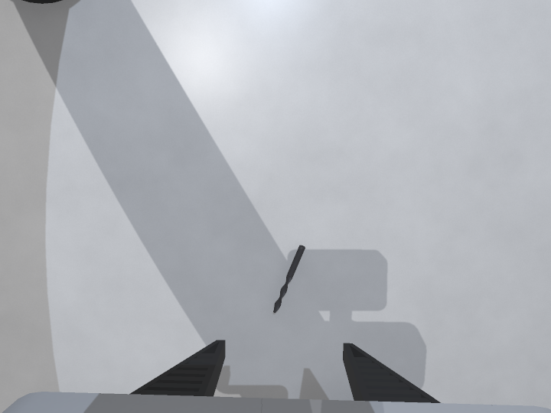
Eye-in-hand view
Measure how far the point at (x=166, y=2) and the point at (x=500, y=37) are from each other. (Unit: cm) Answer: Approx. 24.0 cm.
What is the depth value of the point at (x=129, y=181)? (Unit: cm) Answer: Approx. 25.7 cm.
Is the point at (x=141, y=358) more distant from the camera than 40 cm? True or false? Answer: False.
What is the distance between the camera and the point at (x=166, y=2)? (Unit: cm) Answer: Approx. 24.1 cm.
Please report the distance between the lens and the point at (x=295, y=123). (Unit: cm) Answer: Approx. 25.7 cm.
Work out how far the point at (x=485, y=4) is from the camera's viewpoint. (Unit: cm) Answer: Approx. 25.1 cm.
